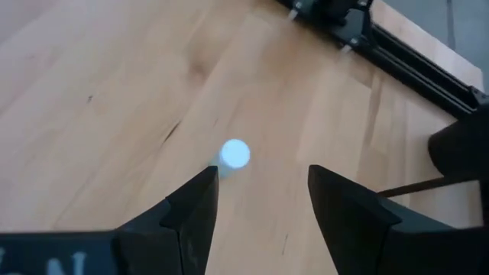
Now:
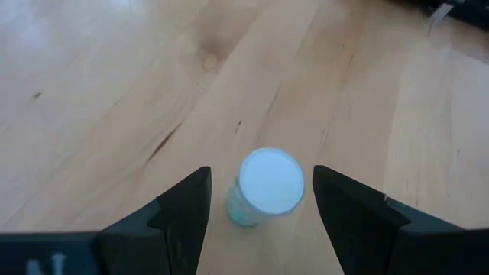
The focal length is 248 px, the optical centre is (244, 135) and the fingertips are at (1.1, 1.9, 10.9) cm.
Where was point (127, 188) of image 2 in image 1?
[147, 168]
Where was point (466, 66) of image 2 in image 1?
[354, 87]
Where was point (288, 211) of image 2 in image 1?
[244, 166]
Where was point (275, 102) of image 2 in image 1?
[238, 107]
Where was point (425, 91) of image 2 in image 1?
[328, 102]
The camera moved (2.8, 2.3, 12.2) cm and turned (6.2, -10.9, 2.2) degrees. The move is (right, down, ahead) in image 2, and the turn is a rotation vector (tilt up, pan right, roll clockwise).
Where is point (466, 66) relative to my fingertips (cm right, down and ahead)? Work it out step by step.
Same point in image 1: (354, 87)
Lens distortion: small
With the camera's turn undone = (354, 87) rotated by (-6.2, 10.9, -2.2) degrees = (412, 105)
Shift in x = 412 − 466 = -54 px
Pixels from centre = 412 − 244 = 168 px
Depth = (focal length × move right − pixels from centre × move ahead) / shift = (248 × 2.8 − 168 × 12.2) / (-54) = (694.4 − 2049.6) / (-54) = -1355.2 / (-54) = 25.1 cm
Right of the camera ≈ 22.8 cm
Down from the camera ≈ -7.1 cm
From the fingertips = (right, down, depth) − fingertips = (22.8, -7.1, 25.1) − (1.1, 1.9, 10.9) = (21.7, -9.0, 14.2) cm
Between the fingers? no
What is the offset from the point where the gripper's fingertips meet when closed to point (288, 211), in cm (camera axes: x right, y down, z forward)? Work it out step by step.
Same point in image 1: (244, 166)
Lens distortion: small
With the camera's turn undone = (244, 166) rotated by (-6.2, 10.9, -2.2) degrees = (294, 194)
Shift in y = 194 − 211 = -17 px
Pixels from centre = 194 − 135 = 59 px
Depth = (focal length × move down − pixels from centre × move ahead) / shift = (248 × 2.3 − 59 × 12.2) / (-17) = (570.4 − 719.8) / (-17) = -149.4 / (-17) = 8.8 cm
Right of the camera = (x − centre x) × depth / focal length = (288 − 244) × 8.8 / 248 = 1.6 cm
Down from the camera = (y − centre y) × depth / focal length = (211 − 135) × 8.8 / 248 = 2.7 cm
From the fingertips = (right, down, depth) − fingertips = (1.6, 2.7, 8.8) − (1.1, 1.9, 10.9) = (0.5, 0.8, -2.1) cm
Between the fingers? yes
